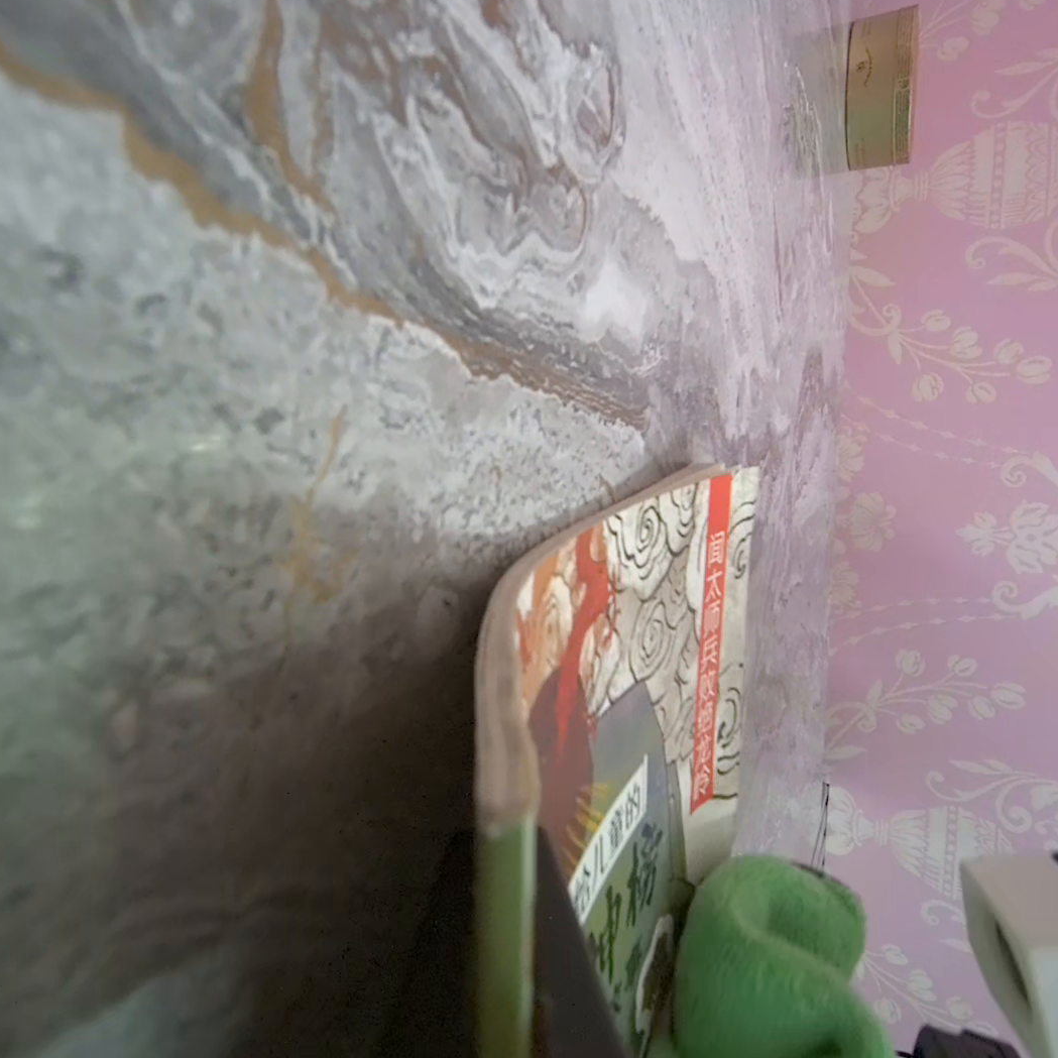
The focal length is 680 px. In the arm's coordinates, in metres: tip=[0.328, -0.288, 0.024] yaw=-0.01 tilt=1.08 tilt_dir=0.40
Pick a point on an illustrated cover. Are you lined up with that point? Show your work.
Illustrated cover: pixel (614, 621)
Where the gripper would land if it went straight down: (443, 835)
Gap right in the picture ≈ 0.059 m
Gap up in the picture ≈ 0.015 m
Picture right, in the arm's axes = (cos(yaw), sin(yaw)) = (cos(-0.01), sin(-0.01)) = (1.000, -0.010)
Picture up, in the arm's axes = (-sin(yaw), cos(yaw)) = (0.010, 1.000)
Move = gap right * picture right + gap up * picture up = 0.059 * (1.000, -0.010) + 0.015 * (0.010, 1.000) = (0.059, 0.014) m
Target = tip + move = (0.328, -0.288) + (0.059, 0.014) = (0.387, -0.274) m
Length of the move = sqrt(0.059^2 + 0.014^2) = 0.061 m
Lined up (within 0.02 m)? 0.061 >= 0.02, so no
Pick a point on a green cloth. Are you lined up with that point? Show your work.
Green cloth: pixel (776, 1025)
Where the gripper would land if it went straight down: (443, 835)
Gap right in the picture ≈ 0.086 m
Gap up in the picture ≈ -0.082 m
Picture right, in the arm's axes = (cos(yaw), sin(yaw)) = (cos(-0.01), sin(-0.01)) = (1.000, -0.010)
Picture up, in the arm's axes = (-sin(yaw), cos(yaw)) = (0.010, 1.000)
Move = gap right * picture right + gap up * picture up = 0.086 * (1.000, -0.010) + (-0.082) * (0.010, 1.000) = (0.085, -0.083) m
Target = tip + move = (0.328, -0.288) + (0.085, -0.083) = (0.413, -0.371) m
Length of the move = sqrt(0.085^2 + (-0.083)^2) = 0.119 m
Lined up (within 0.02 m)? 0.119 >= 0.02, so no
